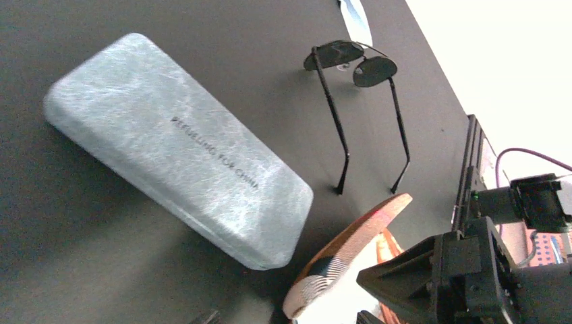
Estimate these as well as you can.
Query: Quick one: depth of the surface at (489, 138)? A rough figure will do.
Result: 0.77 m
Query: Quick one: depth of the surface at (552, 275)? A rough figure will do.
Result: 0.14 m
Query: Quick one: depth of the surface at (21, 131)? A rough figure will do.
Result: 0.15 m
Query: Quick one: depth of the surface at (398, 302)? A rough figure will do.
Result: 0.19 m
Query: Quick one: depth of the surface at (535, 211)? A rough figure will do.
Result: 0.44 m
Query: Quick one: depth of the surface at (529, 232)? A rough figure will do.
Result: 0.73 m
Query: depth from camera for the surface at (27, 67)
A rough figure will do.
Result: 0.15 m
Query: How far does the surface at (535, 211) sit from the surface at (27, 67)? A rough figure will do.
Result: 0.60 m
